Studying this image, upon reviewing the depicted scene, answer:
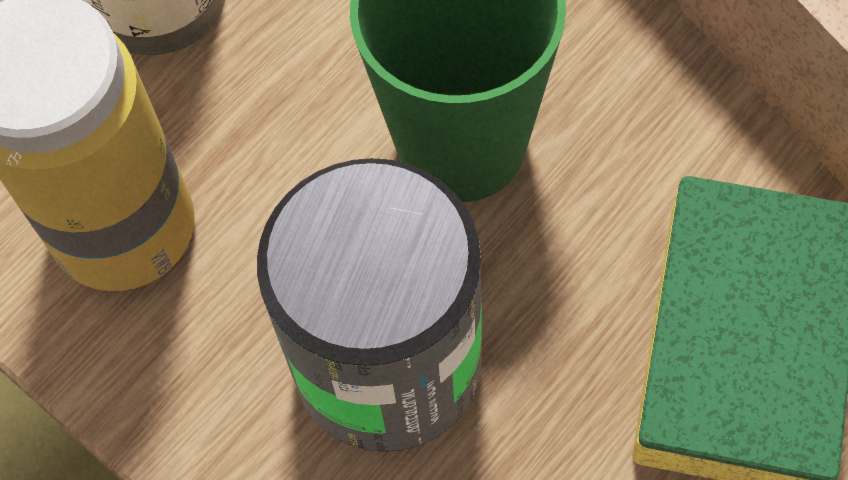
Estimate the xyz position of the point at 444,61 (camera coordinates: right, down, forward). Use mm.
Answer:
(9, -74, 600)

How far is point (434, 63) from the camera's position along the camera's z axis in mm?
599

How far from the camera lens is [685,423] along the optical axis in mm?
528

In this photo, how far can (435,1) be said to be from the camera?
0.566 metres

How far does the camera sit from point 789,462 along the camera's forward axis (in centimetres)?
52.1

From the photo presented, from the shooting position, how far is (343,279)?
470mm

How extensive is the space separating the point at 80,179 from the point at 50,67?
41 millimetres

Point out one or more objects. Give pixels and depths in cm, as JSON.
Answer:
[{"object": "can", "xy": [375, 301], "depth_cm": 46.6}, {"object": "cup", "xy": [460, 63], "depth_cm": 60.2}]

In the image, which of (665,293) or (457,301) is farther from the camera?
(665,293)

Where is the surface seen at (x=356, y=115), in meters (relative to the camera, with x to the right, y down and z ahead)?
(-0.029, -0.053, 0.620)

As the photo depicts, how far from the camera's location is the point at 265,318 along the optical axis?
583mm

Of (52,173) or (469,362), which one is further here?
(469,362)

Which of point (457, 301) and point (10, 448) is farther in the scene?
point (10, 448)

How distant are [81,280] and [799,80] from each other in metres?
0.299

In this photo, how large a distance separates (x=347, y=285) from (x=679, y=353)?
14.2cm

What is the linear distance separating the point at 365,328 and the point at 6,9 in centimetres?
16.3

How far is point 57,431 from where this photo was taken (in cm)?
122.9

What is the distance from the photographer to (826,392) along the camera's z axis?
0.531 m
